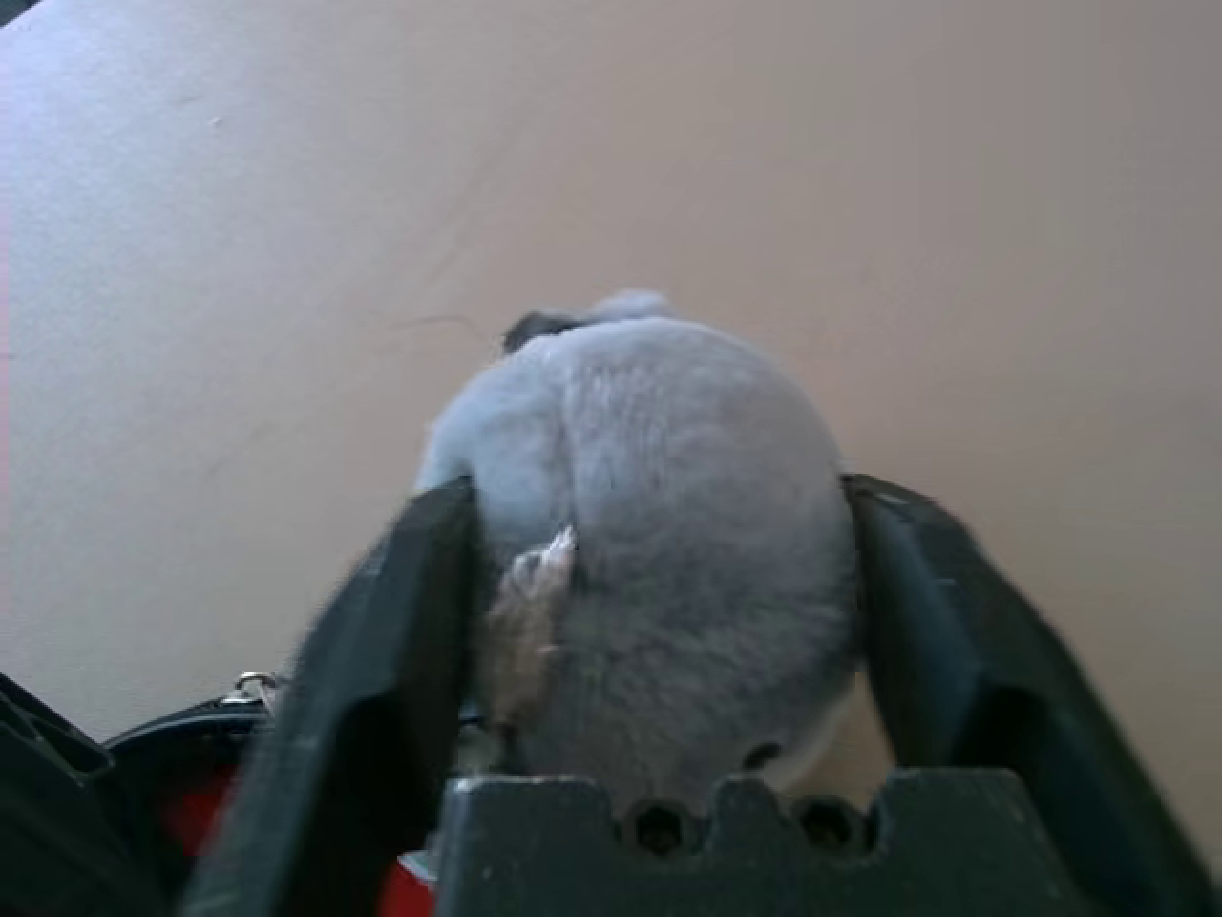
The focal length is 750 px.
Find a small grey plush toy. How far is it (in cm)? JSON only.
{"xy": [669, 648], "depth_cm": 10.9}
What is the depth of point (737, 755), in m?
0.108
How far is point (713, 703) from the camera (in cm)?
10.8
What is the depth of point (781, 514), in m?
0.115
